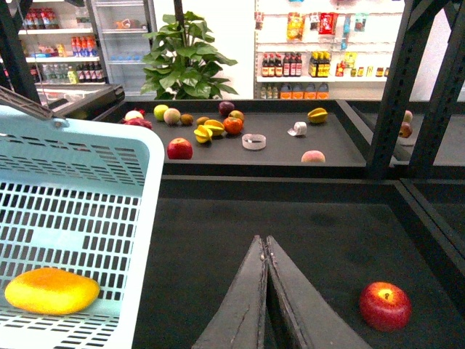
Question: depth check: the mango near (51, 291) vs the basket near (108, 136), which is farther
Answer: the mango

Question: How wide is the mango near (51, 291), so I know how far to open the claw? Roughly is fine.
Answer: approximately 3 in

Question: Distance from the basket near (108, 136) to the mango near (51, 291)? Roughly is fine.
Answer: approximately 9 in

